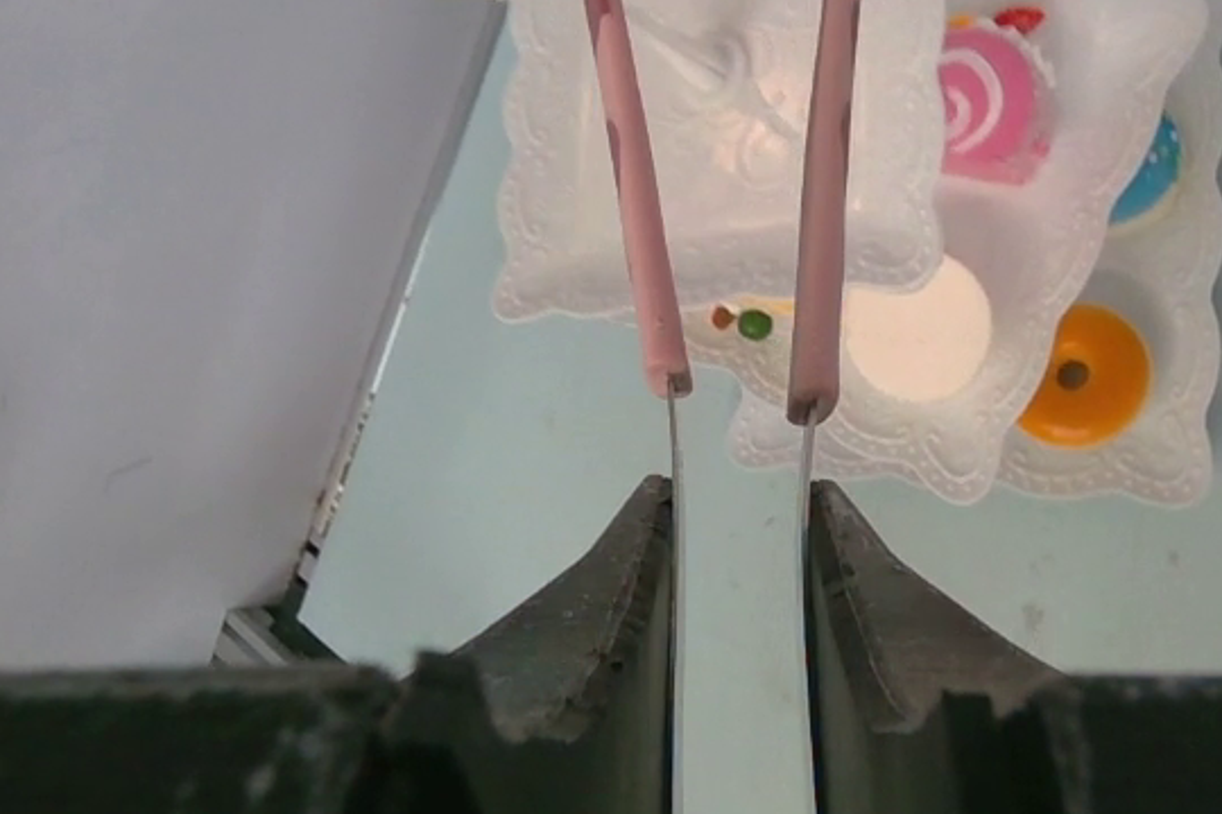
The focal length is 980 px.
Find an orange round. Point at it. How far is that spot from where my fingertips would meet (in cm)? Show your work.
Where the fingertips would meet: pixel (740, 497), depth ≈ 14.9 cm
Orange round: pixel (1087, 401), depth ≈ 43.5 cm
Forward = object depth - fingertip depth = 43.5 - 14.9 = 28.6 cm
Right of the fingertips ≈ 15.4 cm
Down from the fingertips ≈ -0.8 cm
Total distance = √(forward² + right² + down²) = √(28.6² + 15.4² + (-0.8)²) = 32.5 cm
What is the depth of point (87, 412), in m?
0.654
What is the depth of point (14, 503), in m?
0.638
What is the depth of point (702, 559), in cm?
55.0
